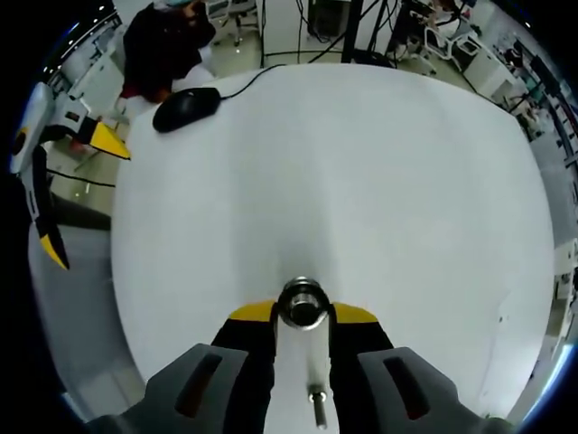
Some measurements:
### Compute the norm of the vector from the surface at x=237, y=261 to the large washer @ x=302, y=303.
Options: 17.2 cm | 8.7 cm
8.7 cm

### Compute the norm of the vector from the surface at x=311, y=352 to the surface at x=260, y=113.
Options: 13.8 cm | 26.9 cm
26.9 cm

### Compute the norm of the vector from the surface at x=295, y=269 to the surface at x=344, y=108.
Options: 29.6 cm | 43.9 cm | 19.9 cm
19.9 cm

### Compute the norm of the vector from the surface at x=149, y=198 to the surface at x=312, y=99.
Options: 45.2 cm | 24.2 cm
24.2 cm

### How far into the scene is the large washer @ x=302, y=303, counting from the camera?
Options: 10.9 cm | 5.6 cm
10.9 cm

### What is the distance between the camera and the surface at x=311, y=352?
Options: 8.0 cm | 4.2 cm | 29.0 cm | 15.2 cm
15.2 cm

